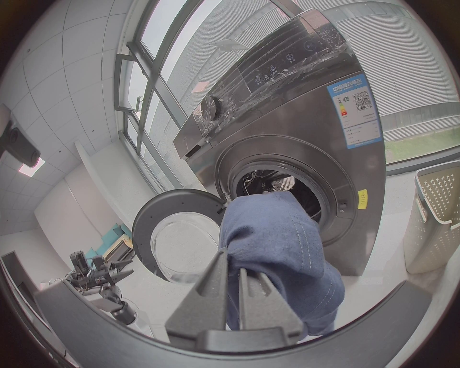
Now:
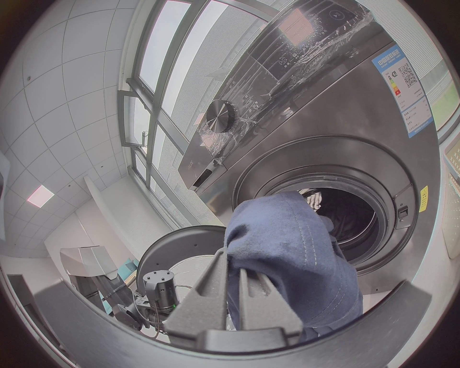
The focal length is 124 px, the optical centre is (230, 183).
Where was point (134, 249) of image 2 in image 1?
[122, 214]
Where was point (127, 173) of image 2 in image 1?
[118, 138]
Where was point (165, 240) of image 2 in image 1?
[159, 198]
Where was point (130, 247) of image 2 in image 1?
[118, 212]
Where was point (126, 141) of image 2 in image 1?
[120, 105]
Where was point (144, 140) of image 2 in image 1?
[138, 105]
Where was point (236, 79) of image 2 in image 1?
[225, 84]
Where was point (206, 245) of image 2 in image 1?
[192, 204]
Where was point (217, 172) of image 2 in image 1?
[205, 147]
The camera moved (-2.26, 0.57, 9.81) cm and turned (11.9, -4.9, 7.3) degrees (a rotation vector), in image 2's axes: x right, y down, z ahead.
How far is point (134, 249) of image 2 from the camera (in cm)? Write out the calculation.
Match in image 1: (122, 214)
Lens distortion: too large to triangulate
Depth by eye ≈ 219.6 cm
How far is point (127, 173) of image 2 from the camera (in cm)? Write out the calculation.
Match in image 1: (118, 138)
Lens distortion: too large to triangulate
Depth by eye ≈ 334.1 cm
